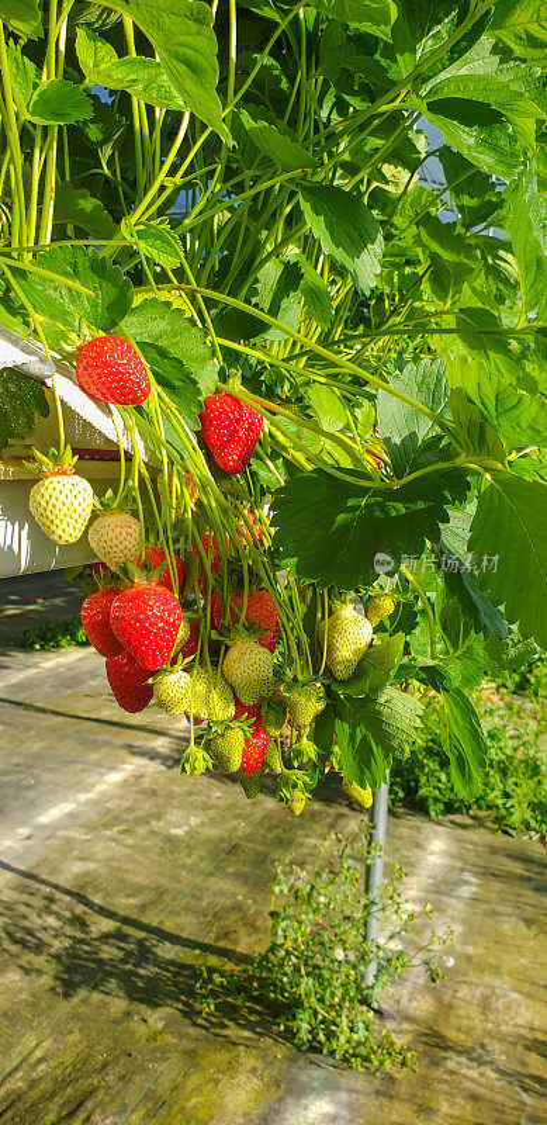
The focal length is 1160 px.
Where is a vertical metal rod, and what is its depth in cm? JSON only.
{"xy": [376, 866], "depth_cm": 260.9}
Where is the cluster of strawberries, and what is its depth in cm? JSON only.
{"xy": [204, 632], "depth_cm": 56.1}
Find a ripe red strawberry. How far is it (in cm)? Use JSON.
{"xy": [146, 622], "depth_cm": 51.5}
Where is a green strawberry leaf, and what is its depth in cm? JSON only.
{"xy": [359, 523], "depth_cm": 51.7}
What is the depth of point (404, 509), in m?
0.500
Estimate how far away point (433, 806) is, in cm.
353.9
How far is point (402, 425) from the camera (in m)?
0.545
